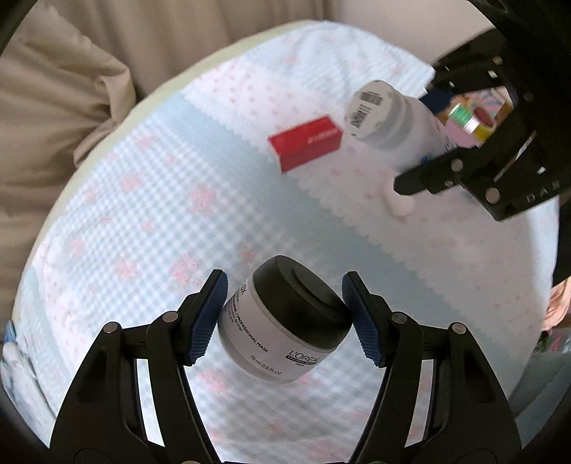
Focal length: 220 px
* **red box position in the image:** <306, 142>
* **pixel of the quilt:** <150, 200>
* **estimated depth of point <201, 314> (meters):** 0.076
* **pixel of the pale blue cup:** Not in the image.
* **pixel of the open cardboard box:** Not in this picture.
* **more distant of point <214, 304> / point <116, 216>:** point <116, 216>
